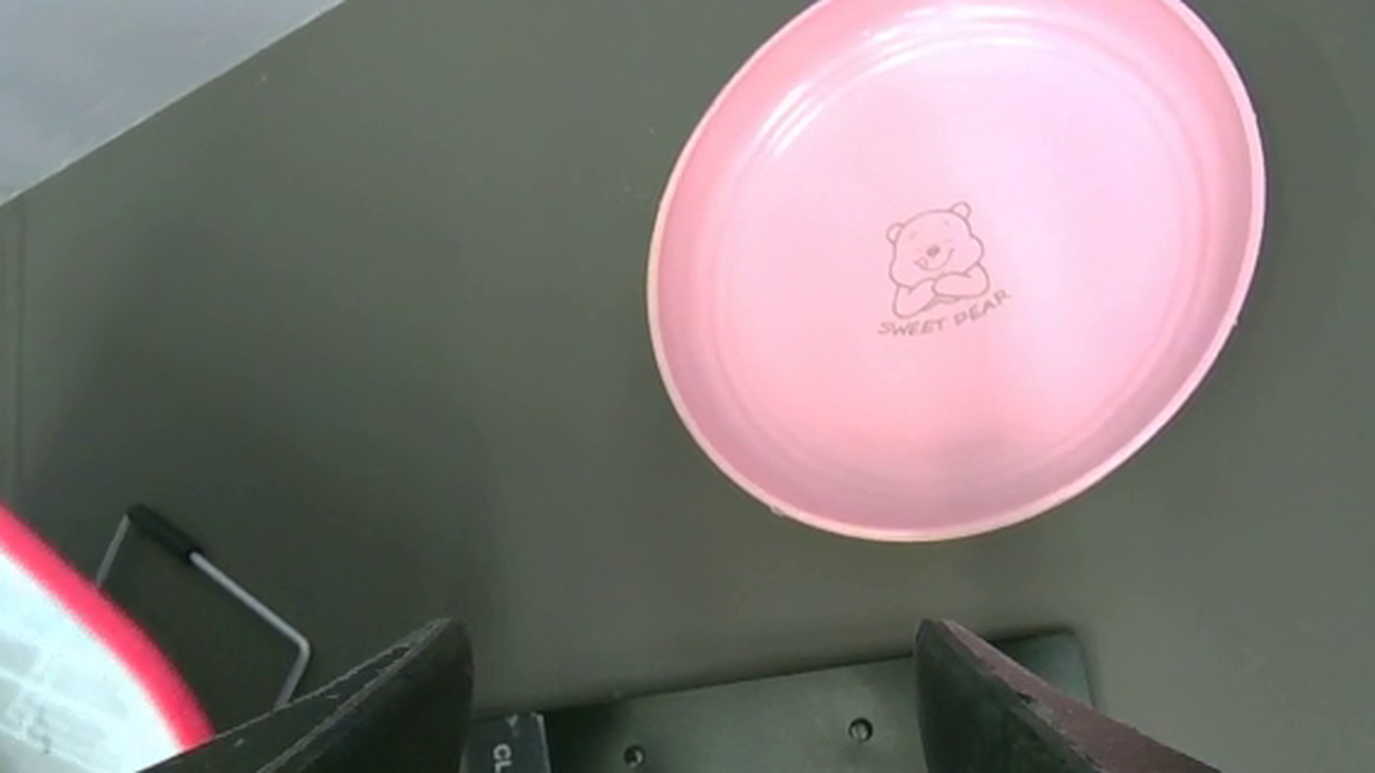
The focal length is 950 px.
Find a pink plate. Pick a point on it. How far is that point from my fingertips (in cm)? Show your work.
Where the fingertips would meet: pixel (691, 639), depth ~ 14.9 cm
Pink plate: pixel (960, 223), depth ~ 31.9 cm
Ahead = object depth - fingertip depth = 31.9 - 14.9 = 17.0 cm
Right of the fingertips ~ 8.7 cm
Down from the fingertips ~ -11.7 cm
Total distance = sqrt(ahead**2 + right**2 + down**2) = sqrt(17.0**2 + 8.7**2 + (-11.7)**2) = 22.4 cm
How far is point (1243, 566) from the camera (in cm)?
28.5
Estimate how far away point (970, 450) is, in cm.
30.9
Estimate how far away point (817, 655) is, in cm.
33.7
